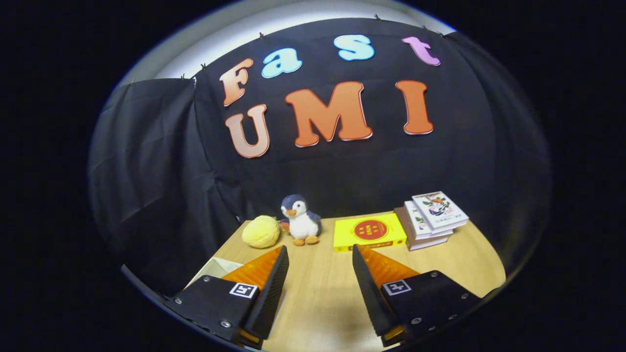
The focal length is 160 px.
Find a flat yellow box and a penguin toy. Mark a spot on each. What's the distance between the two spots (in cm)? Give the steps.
Flat yellow box: pixel (369, 231), depth ≈ 52.4 cm
Penguin toy: pixel (300, 220), depth ≈ 58.2 cm
Gap in the image plane ≈ 25.2 cm
Depth gap = 58.2 - 52.4 = 5.8 cm
Straight-line distance = sqrt(gap in the image plane^2 + depth gap^2) = sqrt(25.2^2 + 5.8^2) = 25.9 cm
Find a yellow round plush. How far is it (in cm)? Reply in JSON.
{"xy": [262, 232], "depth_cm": 56.7}
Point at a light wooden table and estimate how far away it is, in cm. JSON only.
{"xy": [317, 294], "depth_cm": 34.2}
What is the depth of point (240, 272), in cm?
8.7
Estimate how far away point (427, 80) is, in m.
0.47
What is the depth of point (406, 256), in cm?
40.6
